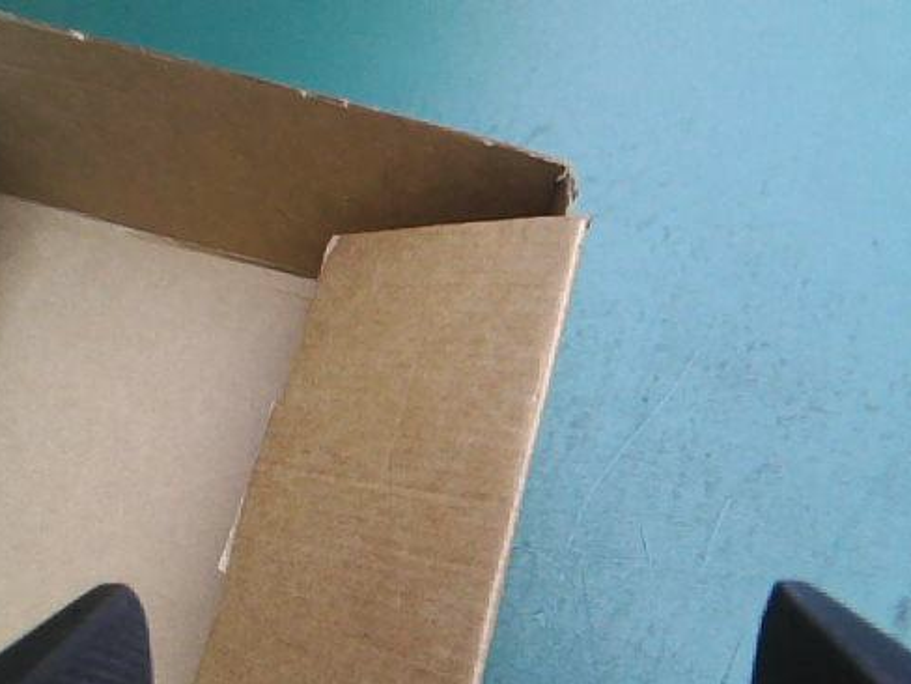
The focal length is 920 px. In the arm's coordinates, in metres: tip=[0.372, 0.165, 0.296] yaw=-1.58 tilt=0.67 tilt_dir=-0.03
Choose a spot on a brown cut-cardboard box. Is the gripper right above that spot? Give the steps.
Brown cut-cardboard box: pixel (196, 256)
Going straight down, the gripper lands at: (432, 670)
Gap right in the image ≈ -0.091 m
Gap up in the image ≈ 0.156 m
Image right, in the arm's axes = (cos(yaw), sin(yaw)) = (cos(-1.58), sin(-1.58)) = (-0.009, -1.000)
Image up, in the arm's axes = (-sin(yaw), cos(yaw)) = (1.000, -0.009)
Move = gap right × image right + gap up × image up = -0.091 × (-0.009, -1.000) + 0.156 × (1.000, -0.009) = (0.157, 0.090) m
New position = tip + move = (0.372, 0.165) + (0.157, 0.090) = (0.529, 0.255) m
Distance to move = √(0.157² + 0.090²) = 0.181 m
Lined up (within 0.02 m)? 0.181 ≥ 0.02, so no
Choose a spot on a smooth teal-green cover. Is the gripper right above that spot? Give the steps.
Smooth teal-green cover: pixel (794, 393)
Going straight down, the gripper lands at: (432, 670)
Gap right in the image ≈ 0.142 m
Gap up in the image ≈ 0.109 m
Image right, in the arm's axes = (cos(yaw), sin(yaw)) = (cos(-1.58), sin(-1.58)) = (-0.009, -1.000)
Image up, in the arm's axes = (-sin(yaw), cos(yaw)) = (1.000, -0.009)
Move = gap right × image right + gap up × image up = 0.142 × (-0.009, -1.000) + 0.109 × (1.000, -0.009) = (0.108, -0.143) m
New position = tip + move = (0.372, 0.165) + (0.108, -0.143) = (0.480, 0.022) m
Distance to move = √(0.108² + (-0.143)²) = 0.179 m
Lined up (within 0.02 m)? 0.179 ≥ 0.02, so no
